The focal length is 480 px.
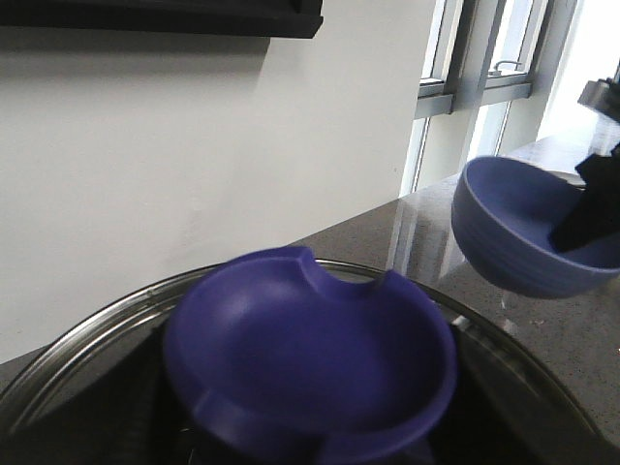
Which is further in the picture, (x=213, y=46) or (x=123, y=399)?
(x=213, y=46)

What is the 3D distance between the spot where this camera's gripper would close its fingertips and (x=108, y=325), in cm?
8.1

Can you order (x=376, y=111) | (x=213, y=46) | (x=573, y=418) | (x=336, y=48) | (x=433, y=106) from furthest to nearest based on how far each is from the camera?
1. (x=433, y=106)
2. (x=376, y=111)
3. (x=336, y=48)
4. (x=213, y=46)
5. (x=573, y=418)

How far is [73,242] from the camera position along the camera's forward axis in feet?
1.461

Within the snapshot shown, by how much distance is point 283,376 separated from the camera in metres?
0.101

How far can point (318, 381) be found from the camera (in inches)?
3.98

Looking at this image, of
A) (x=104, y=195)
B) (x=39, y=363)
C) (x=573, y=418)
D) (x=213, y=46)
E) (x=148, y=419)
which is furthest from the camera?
(x=213, y=46)

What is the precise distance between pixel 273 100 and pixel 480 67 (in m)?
1.154

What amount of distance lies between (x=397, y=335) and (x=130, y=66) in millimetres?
396

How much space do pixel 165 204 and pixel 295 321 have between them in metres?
0.425

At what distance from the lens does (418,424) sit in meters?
0.085

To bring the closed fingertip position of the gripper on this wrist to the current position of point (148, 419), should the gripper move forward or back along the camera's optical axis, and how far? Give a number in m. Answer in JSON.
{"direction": "back", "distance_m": 0.019}

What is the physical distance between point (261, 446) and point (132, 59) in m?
0.412

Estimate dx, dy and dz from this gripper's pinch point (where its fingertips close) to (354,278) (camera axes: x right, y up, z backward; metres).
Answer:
(0.018, 0.007, -0.071)

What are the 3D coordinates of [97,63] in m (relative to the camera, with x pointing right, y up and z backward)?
(-0.178, 0.125, -0.402)

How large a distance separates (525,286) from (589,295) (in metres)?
0.357

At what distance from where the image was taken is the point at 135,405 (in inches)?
3.54

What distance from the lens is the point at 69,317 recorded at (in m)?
0.472

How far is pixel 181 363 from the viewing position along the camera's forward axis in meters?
0.091

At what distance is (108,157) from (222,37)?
0.166 meters

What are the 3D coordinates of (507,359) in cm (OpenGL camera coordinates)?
(3.7, -2.8, -9.1)

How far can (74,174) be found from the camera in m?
0.423

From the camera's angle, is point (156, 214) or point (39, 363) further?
point (156, 214)

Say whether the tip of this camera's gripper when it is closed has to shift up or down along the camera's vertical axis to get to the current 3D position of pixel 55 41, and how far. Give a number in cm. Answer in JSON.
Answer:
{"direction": "up", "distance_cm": 16.5}

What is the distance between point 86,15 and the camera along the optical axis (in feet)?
1.053

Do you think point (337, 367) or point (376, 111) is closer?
point (337, 367)

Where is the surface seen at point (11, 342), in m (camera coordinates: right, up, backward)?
(-0.271, -0.117, -0.436)
